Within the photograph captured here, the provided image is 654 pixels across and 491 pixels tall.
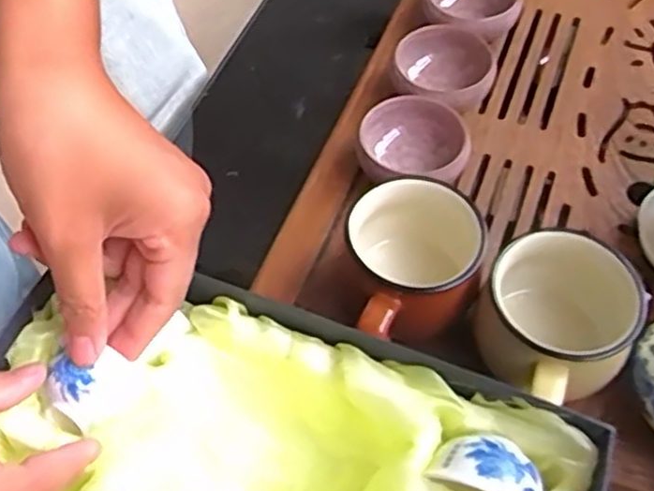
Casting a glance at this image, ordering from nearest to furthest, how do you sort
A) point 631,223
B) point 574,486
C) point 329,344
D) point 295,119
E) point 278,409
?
1. point 574,486
2. point 329,344
3. point 278,409
4. point 631,223
5. point 295,119

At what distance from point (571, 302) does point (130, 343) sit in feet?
0.762

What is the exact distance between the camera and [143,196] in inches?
10.75

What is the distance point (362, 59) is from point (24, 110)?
11.75 inches

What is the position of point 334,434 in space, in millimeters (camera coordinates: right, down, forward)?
(3, 90, 350)

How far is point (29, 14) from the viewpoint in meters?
0.258

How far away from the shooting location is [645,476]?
0.356 metres

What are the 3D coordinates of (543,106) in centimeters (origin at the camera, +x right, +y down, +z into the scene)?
(14.5, -9.3, 49.4)

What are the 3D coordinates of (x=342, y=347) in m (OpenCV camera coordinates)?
(0.007, 0.045, 0.321)

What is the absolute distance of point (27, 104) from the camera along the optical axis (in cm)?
26.1

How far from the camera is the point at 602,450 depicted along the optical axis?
28.5cm

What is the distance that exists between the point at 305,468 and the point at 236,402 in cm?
4.8

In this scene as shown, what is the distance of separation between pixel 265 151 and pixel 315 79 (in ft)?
0.228

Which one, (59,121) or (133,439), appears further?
(133,439)

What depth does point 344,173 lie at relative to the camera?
459mm

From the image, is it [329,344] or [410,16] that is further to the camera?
[410,16]

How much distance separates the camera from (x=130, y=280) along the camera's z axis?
31.0cm

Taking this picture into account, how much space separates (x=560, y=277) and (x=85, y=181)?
253mm

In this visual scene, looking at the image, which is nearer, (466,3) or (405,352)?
(405,352)

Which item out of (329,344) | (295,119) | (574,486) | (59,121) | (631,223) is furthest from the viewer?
(295,119)

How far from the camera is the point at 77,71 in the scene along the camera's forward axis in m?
0.271

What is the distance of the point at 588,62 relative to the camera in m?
0.514

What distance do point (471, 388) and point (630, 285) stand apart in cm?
10.4
